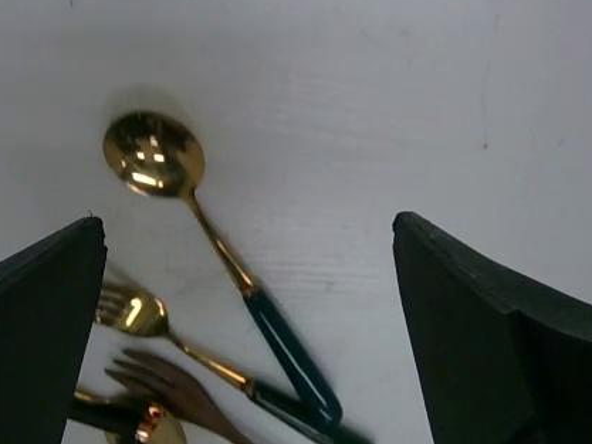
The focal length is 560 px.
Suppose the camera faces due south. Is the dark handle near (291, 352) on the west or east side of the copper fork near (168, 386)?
west
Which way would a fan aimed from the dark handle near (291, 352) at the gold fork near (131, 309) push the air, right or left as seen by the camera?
left
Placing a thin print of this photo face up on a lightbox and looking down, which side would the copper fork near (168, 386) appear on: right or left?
left
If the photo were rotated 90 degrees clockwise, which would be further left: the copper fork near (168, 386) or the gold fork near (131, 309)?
the copper fork
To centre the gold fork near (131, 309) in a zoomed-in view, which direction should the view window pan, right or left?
left
